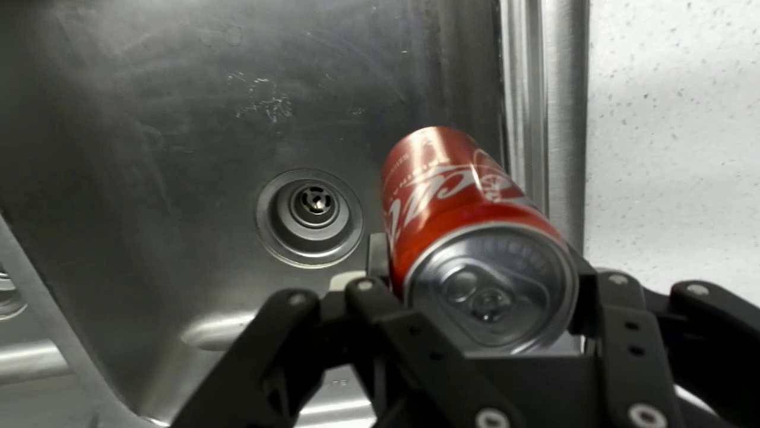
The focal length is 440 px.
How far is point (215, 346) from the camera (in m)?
0.480
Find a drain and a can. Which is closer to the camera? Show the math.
Drain: pixel (310, 220), depth: about 45.3 cm
Can: pixel (484, 274), depth: about 13.3 cm
Depths: 13.3 < 45.3
Answer: can
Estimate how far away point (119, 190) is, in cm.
42.3
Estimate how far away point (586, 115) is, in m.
0.268
